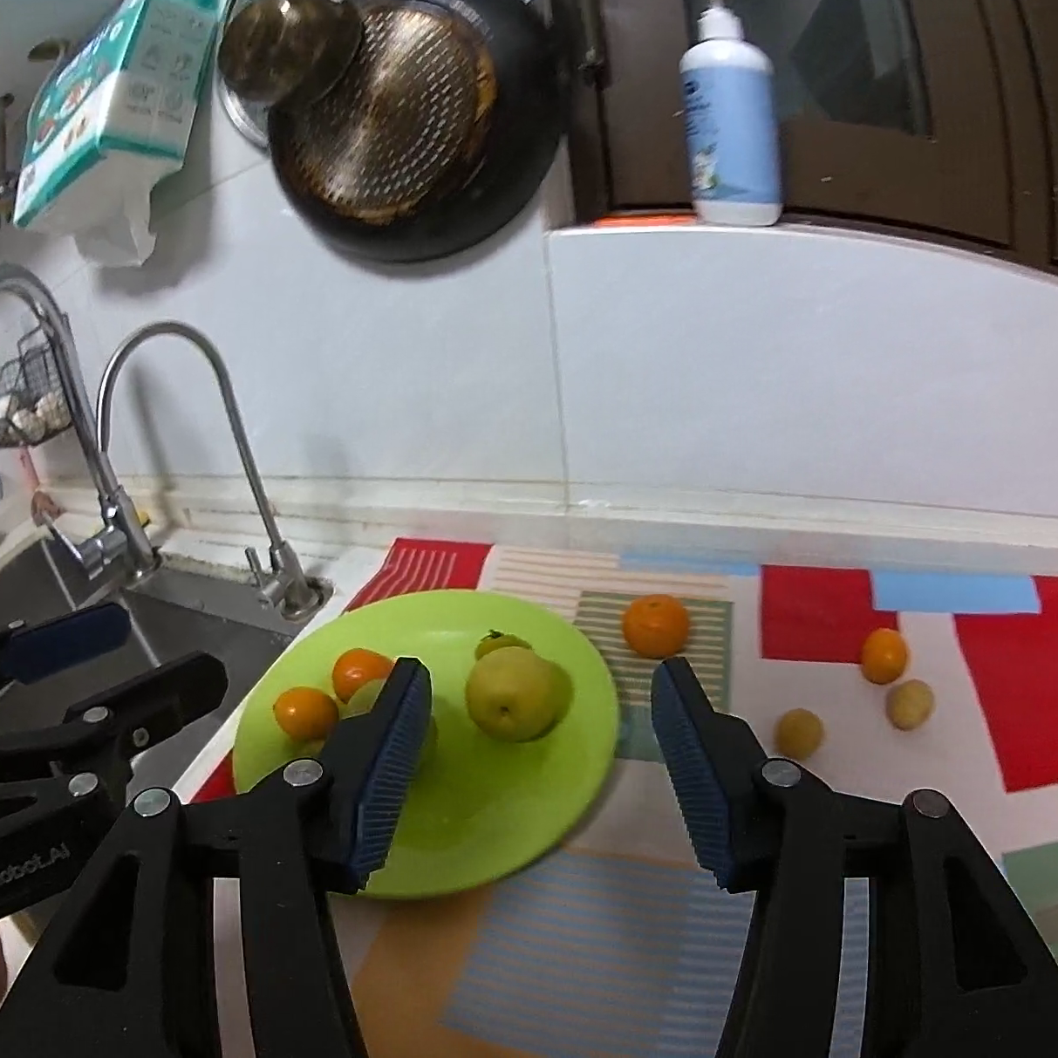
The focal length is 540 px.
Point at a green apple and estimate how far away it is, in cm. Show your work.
Pixel: (515, 693)
Endpoints: (472, 669), (558, 721)
Apparent size = √((558 − 472)² + (721 − 669)²) = 100 px
Physical size ≈ 5.2 cm
Depth = focal length × physical size ÷ apparent size = 540 × 5.2 ÷ 100 = 28.1 cm
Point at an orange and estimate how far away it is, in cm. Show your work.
Pixel: (656, 623)
Endpoints: (622, 627), (689, 627)
Apparent size = 689 − 622 = 67 px
Physical size ≈ 4.1 cm
Depth = focal length × physical size ÷ apparent size = 540 × 4.1 ÷ 67 = 33.0 cm
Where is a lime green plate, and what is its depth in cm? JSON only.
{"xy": [491, 803], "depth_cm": 23.6}
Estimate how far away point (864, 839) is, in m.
0.061
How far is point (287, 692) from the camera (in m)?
0.271
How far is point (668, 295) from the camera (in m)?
0.317
